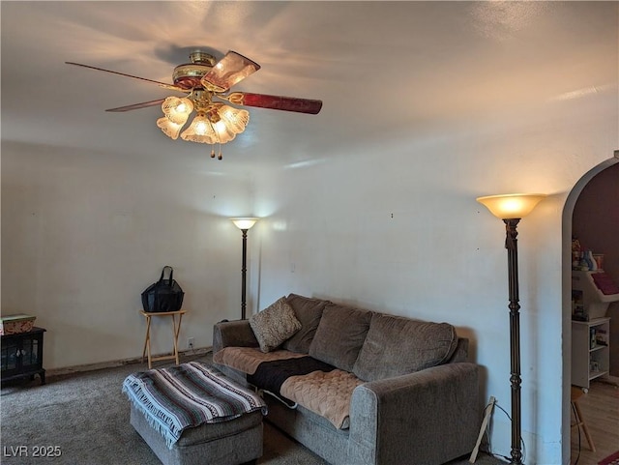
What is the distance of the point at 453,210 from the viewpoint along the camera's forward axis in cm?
324

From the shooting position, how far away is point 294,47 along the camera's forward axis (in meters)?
1.94

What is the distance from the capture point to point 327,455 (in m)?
2.66

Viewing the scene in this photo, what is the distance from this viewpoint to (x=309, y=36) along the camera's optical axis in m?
1.83

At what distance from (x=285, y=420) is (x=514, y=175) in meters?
2.32

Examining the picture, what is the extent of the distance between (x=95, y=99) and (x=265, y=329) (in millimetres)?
2301

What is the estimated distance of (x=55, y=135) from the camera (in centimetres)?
371

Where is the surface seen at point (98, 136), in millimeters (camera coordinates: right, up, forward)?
(-1848, 837, 3727)

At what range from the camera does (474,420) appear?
2.80 meters

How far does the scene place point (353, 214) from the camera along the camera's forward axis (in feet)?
13.5

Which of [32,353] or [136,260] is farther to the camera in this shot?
[136,260]

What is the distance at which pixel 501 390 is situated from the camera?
113 inches

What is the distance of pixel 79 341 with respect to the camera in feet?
14.7

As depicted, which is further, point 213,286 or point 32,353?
point 213,286

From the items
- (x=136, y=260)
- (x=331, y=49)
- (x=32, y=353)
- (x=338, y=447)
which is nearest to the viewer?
(x=331, y=49)

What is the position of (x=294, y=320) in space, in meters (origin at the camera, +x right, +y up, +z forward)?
(-0.14, -0.81, 3.90)

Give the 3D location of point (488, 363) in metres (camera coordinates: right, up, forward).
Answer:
(1.25, -0.91, 2.96)

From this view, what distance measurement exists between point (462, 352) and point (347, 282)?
1480 millimetres

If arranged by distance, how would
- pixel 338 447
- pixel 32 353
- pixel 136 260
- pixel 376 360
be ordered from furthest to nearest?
pixel 136 260 → pixel 32 353 → pixel 376 360 → pixel 338 447

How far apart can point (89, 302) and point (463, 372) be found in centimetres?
381

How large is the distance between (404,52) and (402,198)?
176 cm

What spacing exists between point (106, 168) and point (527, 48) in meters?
4.21

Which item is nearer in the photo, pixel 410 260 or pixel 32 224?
pixel 410 260
